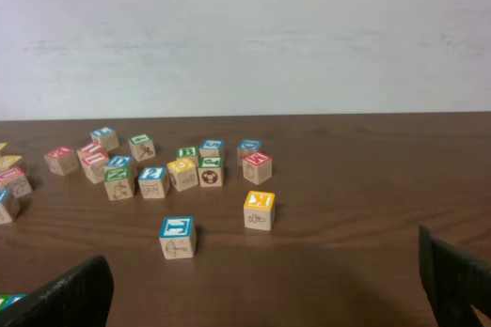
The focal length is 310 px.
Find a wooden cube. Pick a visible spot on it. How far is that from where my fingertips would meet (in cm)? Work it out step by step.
Where the fingertips would meet: at (254, 275), depth ≈ 9.5 cm
Wooden cube: at (178, 230), depth ≈ 30.1 cm
Forward = object depth - fingertip depth = 30.1 - 9.5 = 20.6 cm
Right of the fingertips ≈ -7.6 cm
Down from the fingertips ≈ 3.2 cm
Distance = √(forward² + right² + down²) = √(20.6² + (-7.6)² + 3.2²) = 22.2 cm
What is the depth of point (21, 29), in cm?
53.9
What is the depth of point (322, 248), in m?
0.316
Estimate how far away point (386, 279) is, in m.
0.282
